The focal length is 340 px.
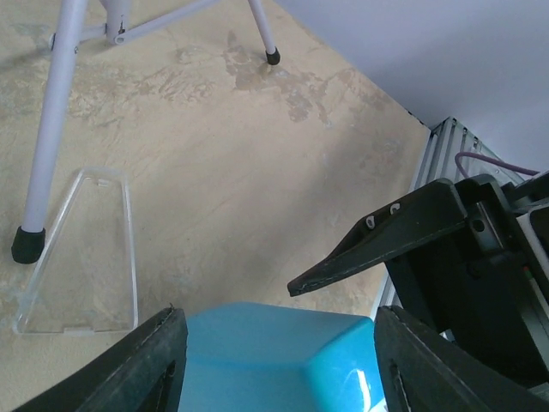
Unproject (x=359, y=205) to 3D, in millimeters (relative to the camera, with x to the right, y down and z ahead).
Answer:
(111, -2, 444)

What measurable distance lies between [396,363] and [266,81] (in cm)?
45.3

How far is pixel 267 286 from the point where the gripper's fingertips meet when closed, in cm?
24.1

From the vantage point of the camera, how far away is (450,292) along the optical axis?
163 mm

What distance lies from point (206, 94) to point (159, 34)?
0.10 metres

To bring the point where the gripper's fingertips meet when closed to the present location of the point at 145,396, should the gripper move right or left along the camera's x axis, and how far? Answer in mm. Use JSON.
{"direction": "left", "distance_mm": 29}

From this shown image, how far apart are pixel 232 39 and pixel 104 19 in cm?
16.7

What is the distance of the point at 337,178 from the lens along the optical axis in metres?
0.45

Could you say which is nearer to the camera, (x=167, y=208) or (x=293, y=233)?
(x=167, y=208)

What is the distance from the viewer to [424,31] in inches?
22.74

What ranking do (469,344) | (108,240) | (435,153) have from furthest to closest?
(435,153) → (108,240) → (469,344)

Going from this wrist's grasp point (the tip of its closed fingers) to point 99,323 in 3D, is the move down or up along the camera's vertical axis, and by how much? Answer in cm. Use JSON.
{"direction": "down", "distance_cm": 5.6}

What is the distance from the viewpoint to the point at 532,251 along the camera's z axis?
0.14m

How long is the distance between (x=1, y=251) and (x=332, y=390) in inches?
10.49

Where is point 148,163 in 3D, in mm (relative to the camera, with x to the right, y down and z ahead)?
(-127, -44, 336)

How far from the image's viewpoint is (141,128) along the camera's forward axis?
0.35m

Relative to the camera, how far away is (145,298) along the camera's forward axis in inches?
10.95

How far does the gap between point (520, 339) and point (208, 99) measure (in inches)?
14.94

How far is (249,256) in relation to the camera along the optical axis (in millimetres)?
339

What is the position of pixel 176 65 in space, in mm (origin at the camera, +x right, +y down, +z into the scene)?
(-123, -175, 413)

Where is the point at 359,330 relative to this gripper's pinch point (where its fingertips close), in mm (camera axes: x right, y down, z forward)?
(29, 11, 27)

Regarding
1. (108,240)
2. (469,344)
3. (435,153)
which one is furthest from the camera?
(435,153)

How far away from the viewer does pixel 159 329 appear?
7.8 cm

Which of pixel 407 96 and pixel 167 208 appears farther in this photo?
pixel 407 96

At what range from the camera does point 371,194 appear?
0.46 meters

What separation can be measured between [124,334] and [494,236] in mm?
258
